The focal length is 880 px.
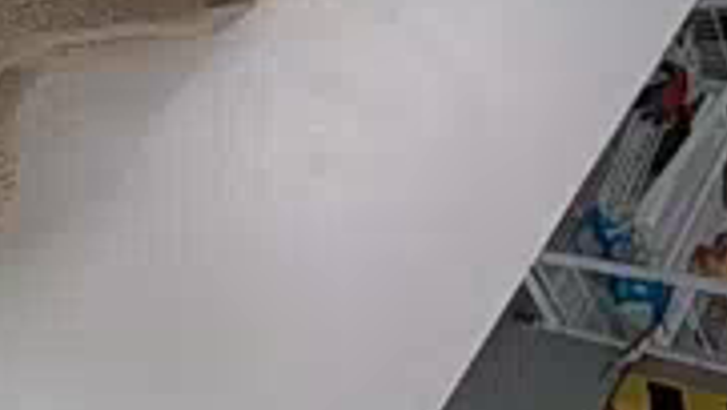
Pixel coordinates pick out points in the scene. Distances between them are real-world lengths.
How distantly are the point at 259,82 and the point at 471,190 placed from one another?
140 millimetres

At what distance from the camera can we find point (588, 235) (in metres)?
1.758

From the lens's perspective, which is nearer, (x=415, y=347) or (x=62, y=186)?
(x=62, y=186)

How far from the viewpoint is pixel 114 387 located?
0.989ft

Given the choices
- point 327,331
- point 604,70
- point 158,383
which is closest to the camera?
point 158,383

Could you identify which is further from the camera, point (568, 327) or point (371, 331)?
point (568, 327)

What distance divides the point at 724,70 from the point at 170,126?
2.125 m

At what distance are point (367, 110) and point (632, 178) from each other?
1.672m

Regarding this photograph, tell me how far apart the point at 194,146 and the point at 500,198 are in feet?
0.611

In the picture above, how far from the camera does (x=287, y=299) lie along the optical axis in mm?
357

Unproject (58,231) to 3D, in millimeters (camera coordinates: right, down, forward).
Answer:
(-102, 9, 281)

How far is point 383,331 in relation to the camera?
0.399m

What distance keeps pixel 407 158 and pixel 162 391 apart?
15.5cm

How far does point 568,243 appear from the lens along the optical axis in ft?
6.168

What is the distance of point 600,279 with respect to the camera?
1723 millimetres

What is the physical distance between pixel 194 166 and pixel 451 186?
14.7 centimetres

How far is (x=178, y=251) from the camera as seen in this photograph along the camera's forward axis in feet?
1.038

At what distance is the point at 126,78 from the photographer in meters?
0.294

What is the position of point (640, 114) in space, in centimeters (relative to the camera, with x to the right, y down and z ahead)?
(56.7, -18.7, 192.1)

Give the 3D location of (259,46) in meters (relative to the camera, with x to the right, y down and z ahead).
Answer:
(-0.041, -0.061, 0.335)

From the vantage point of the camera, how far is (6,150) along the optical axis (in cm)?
24.7

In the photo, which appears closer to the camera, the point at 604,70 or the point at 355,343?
the point at 355,343

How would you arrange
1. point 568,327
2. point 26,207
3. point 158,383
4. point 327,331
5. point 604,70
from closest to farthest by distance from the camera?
point 26,207 < point 158,383 < point 327,331 < point 604,70 < point 568,327
